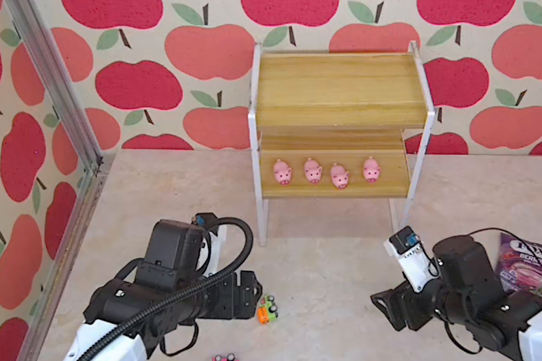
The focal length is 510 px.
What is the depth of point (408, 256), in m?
0.762
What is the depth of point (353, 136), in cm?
104.9
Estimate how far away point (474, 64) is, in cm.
109.0
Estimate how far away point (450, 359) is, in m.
0.915
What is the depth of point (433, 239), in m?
1.088
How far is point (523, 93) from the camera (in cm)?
114.5
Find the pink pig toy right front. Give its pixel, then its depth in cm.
(312, 170), 95.9 cm
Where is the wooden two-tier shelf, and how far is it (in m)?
(343, 123), 0.823 m
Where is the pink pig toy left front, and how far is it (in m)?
(281, 172), 0.958 m
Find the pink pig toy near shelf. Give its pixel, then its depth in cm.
(371, 169), 96.3 cm
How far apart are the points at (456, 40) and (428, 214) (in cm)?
36.9
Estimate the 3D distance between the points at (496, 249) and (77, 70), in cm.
96.2
